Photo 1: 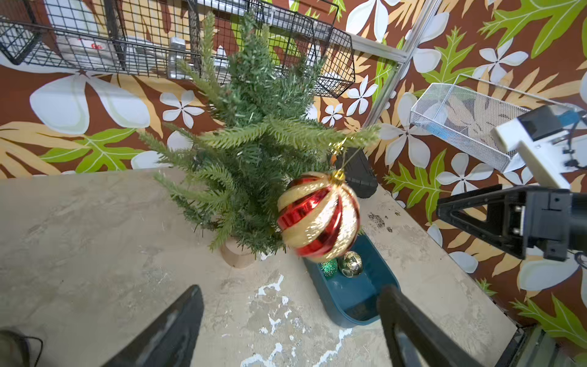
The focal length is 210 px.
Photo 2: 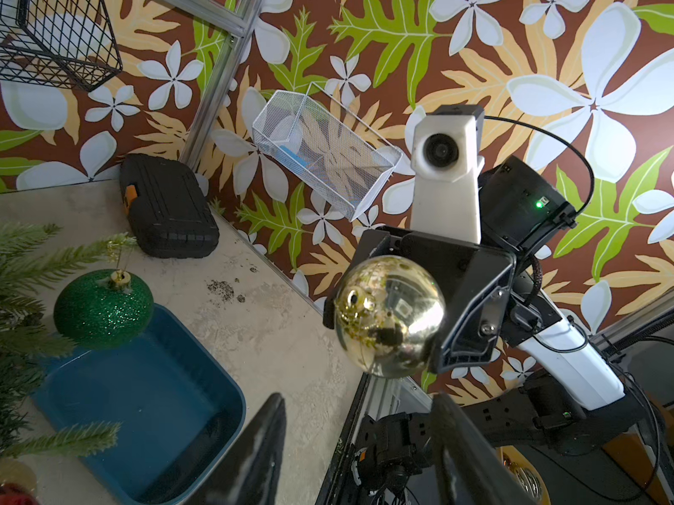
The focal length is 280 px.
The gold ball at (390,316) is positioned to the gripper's right.
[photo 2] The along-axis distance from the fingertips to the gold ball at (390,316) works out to 0.034 m.
